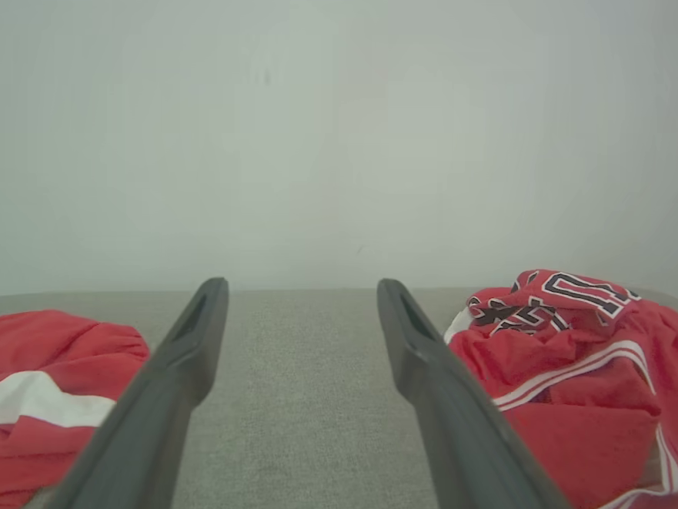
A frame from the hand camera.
The distance from the camera to the spot at pixel (17, 252) comes out to 19.6 inches.
The distance from the camera to the spot at pixel (64, 390) comes out to 8.6 inches.
The spot at pixel (116, 369) and the spot at pixel (658, 99) sit about 36.8 inches from each other.
The distance from the camera to the spot at pixel (199, 436) comes out to 9.3 inches.
